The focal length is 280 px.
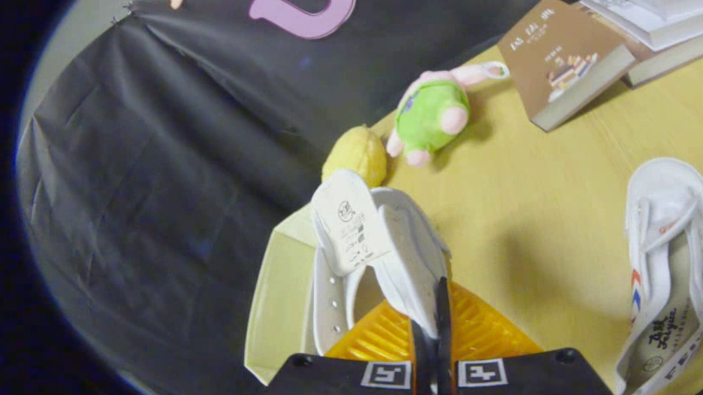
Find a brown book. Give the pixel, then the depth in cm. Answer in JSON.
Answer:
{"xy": [565, 60], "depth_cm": 22.8}

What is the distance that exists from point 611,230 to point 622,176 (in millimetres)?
67

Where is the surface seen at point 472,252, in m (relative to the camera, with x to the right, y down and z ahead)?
(0.140, 0.078, 0.306)

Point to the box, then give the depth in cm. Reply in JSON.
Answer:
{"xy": [281, 296], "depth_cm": 40.0}

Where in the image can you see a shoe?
(385, 244)

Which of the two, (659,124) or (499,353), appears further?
(659,124)

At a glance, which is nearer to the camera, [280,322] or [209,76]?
[280,322]

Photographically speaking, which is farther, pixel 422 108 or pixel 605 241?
pixel 422 108

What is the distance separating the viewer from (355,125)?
100.2cm

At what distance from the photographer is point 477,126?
413 millimetres

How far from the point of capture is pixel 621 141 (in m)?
0.188

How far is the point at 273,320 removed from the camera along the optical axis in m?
0.372

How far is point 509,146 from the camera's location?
0.334 metres

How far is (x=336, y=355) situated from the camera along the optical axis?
89 millimetres

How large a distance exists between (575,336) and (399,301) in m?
0.192

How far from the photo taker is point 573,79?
21.1cm

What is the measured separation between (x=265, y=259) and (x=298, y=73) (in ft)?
2.421

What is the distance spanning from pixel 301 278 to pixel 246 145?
0.718m

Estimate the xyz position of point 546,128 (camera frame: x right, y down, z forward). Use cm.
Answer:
(23.9, -9.9, 27.8)

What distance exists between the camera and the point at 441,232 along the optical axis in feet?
1.194
